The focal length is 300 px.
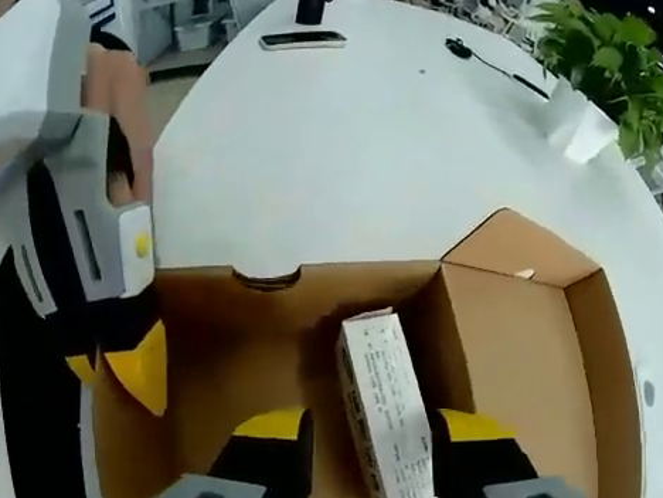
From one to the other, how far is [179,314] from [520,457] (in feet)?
0.523

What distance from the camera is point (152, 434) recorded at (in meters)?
0.118

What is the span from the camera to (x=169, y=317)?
141 millimetres

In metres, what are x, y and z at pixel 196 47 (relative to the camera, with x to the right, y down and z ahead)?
(-1.191, -1.744, 1.943)

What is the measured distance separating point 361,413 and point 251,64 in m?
0.494

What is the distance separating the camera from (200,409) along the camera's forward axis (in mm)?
156

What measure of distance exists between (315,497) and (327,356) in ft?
0.309

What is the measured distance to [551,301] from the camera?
0.536 feet

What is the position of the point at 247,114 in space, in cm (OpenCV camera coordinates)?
(-10.3, -16.2, 32.4)

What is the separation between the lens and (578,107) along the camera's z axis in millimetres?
335

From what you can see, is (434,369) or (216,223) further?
(216,223)

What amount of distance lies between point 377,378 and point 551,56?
60.7 cm

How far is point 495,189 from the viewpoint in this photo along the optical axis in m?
0.310

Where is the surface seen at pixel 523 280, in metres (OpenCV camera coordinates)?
(0.117, 0.017, 0.155)

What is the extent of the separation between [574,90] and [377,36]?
0.450m

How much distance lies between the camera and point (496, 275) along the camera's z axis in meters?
0.143

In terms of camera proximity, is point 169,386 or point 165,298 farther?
point 169,386

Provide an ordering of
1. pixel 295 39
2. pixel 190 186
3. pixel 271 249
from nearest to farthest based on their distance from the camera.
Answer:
pixel 271 249
pixel 190 186
pixel 295 39

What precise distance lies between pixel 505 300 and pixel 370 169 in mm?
196

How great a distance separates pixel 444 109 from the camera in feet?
1.299

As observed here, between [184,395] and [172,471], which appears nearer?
[172,471]

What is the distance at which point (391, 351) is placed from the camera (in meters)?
0.128

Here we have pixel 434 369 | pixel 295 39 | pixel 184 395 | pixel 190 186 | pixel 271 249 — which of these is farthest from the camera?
pixel 295 39
